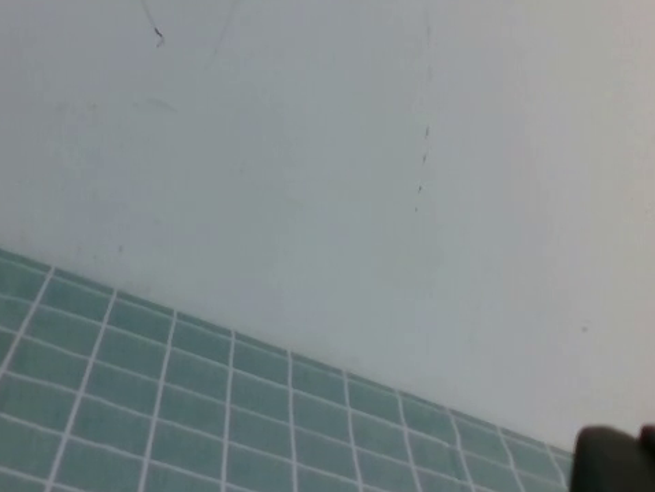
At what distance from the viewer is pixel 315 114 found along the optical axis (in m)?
0.580

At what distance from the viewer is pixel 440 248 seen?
629 mm

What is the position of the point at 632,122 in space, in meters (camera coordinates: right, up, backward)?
(0.214, 0.087, -0.598)

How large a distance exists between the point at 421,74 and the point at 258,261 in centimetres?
18.0

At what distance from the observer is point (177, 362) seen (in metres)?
0.573

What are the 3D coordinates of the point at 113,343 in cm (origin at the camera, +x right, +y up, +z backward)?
(-14.6, -6.6, -56.0)

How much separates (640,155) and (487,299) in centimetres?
15.2

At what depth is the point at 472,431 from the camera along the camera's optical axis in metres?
0.668

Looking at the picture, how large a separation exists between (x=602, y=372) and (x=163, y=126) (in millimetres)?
401

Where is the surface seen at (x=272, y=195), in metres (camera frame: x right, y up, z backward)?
(-0.040, 0.037, -0.602)

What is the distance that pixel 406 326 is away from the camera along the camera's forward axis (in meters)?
0.655

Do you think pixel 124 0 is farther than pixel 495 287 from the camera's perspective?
No

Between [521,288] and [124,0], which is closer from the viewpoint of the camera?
[124,0]

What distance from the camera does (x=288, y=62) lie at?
56.3 cm

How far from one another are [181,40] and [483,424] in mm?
386

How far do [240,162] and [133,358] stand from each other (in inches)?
6.13

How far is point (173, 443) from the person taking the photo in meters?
0.497

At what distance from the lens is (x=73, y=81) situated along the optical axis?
56.1 cm

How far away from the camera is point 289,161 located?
59.3 centimetres

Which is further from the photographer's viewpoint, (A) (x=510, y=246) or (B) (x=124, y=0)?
(A) (x=510, y=246)

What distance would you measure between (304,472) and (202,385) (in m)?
0.093
